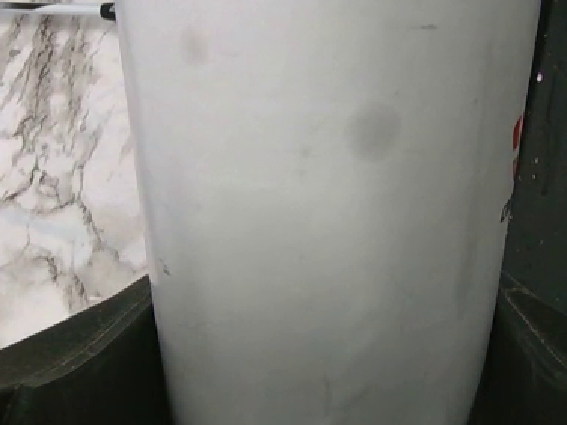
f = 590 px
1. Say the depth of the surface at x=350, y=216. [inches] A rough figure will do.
3
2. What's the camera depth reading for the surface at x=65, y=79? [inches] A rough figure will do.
15
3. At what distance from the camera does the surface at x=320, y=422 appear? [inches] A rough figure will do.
3
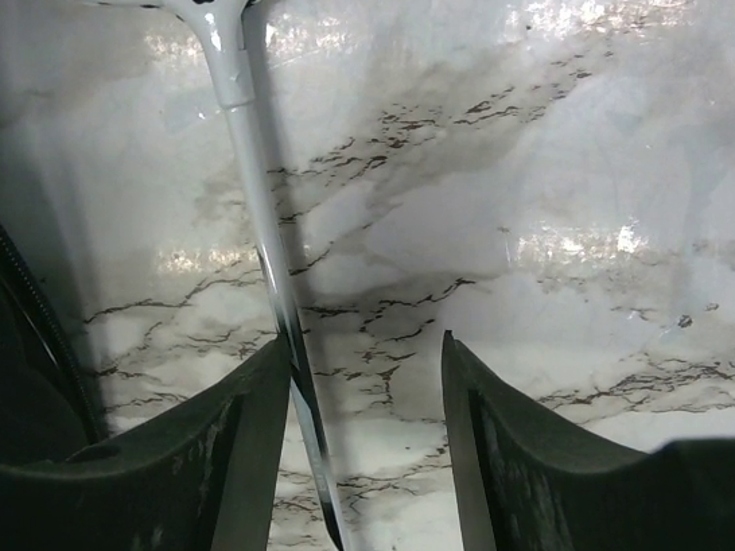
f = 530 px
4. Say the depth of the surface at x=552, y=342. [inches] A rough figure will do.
6
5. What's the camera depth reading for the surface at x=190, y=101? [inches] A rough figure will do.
5
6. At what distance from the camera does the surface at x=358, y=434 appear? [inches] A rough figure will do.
7
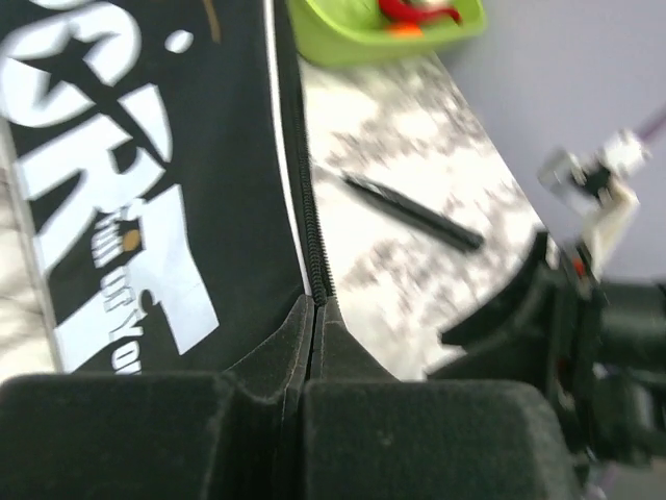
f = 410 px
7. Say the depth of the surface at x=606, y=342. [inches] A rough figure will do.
9
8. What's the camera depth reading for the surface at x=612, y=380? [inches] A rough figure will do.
10
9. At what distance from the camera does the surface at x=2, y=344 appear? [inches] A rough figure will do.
11
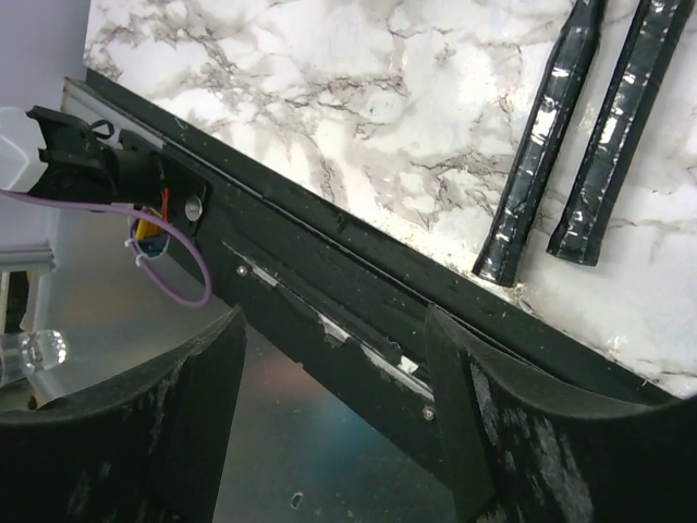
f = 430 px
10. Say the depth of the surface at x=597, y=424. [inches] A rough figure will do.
2
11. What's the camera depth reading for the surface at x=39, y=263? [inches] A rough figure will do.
29
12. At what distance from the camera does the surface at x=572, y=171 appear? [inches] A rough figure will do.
11
